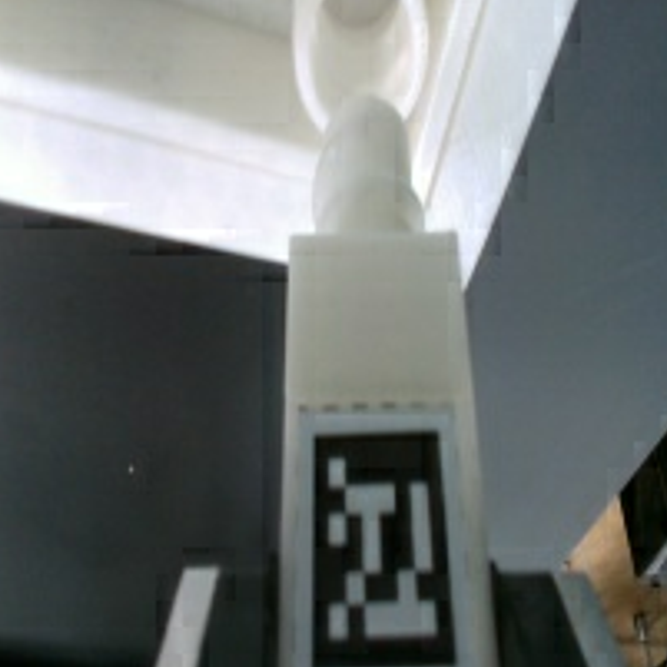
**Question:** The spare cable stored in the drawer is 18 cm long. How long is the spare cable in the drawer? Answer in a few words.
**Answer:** 18 cm

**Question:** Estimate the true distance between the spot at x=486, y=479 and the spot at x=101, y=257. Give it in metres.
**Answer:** 0.202 metres

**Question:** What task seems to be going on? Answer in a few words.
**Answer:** Inserting a white peg into a socket

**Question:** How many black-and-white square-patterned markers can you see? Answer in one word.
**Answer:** One

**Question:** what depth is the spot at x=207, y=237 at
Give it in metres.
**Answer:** 0.156 metres

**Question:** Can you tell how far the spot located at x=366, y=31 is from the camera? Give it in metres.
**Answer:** 0.145 metres

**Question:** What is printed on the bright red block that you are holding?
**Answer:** The block is white, not red, and it has a black-and-white square-patterned marker on it.

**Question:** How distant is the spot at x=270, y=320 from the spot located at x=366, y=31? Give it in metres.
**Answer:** 0.094 metres

